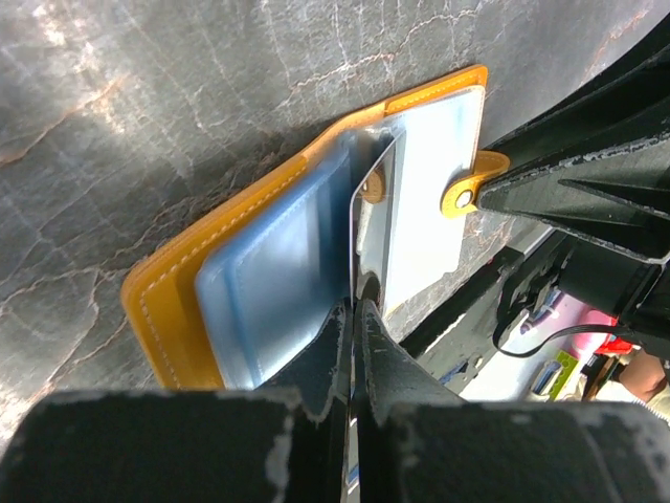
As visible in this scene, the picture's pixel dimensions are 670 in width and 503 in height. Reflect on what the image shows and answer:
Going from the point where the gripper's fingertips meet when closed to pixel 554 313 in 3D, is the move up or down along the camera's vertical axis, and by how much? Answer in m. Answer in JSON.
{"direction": "down", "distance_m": 0.046}

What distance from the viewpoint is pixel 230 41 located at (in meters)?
0.104

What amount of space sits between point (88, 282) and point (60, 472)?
0.087 metres

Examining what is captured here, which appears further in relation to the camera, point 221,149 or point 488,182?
point 488,182

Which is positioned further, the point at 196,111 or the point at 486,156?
the point at 486,156

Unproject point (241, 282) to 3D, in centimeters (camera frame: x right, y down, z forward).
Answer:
(-2.2, 0.7, 10.9)

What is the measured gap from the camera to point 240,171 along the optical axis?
4.83 inches

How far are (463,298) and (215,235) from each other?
0.229 metres

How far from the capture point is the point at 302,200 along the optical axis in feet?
0.406

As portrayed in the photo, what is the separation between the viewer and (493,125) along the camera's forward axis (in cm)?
21.1

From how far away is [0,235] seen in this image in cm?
9.1

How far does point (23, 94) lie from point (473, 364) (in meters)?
0.341

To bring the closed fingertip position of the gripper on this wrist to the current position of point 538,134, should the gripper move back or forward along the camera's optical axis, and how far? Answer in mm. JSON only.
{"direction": "forward", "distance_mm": 43}

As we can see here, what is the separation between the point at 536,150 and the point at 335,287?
115mm

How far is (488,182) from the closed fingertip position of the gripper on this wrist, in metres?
0.089

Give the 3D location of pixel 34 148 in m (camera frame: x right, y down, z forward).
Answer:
(-0.056, -0.019, 0.088)

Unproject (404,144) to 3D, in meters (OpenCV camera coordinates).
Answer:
(0.025, -0.038, 0.159)

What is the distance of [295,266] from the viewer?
0.419ft

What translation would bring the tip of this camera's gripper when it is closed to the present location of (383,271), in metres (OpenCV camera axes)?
(0.013, -0.011, 0.034)

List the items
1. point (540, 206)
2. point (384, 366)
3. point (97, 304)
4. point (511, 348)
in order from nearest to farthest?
1. point (384, 366)
2. point (97, 304)
3. point (540, 206)
4. point (511, 348)

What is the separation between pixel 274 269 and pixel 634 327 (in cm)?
32.6

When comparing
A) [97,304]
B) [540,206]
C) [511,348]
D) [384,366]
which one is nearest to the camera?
[384,366]

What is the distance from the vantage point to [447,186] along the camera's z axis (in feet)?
0.615

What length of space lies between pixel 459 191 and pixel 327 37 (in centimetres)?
9.3

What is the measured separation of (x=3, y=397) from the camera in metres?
0.107

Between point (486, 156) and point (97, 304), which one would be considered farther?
point (486, 156)

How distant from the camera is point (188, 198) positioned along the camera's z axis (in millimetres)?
116
